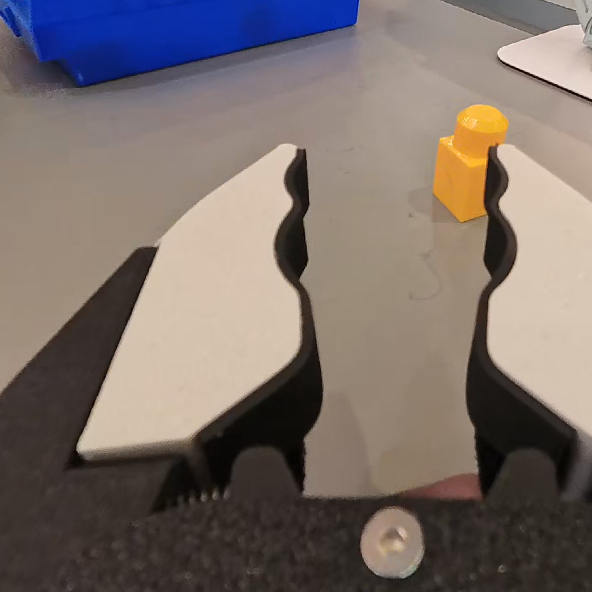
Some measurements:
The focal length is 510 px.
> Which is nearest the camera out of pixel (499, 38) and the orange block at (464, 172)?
the orange block at (464, 172)
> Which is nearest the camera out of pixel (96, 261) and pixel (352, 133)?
pixel (96, 261)
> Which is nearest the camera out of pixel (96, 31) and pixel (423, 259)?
pixel (423, 259)
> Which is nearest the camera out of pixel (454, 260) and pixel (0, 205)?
pixel (454, 260)
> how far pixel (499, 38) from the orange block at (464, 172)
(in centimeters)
30.8 cm
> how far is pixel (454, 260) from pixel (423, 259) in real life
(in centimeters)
1.6 cm
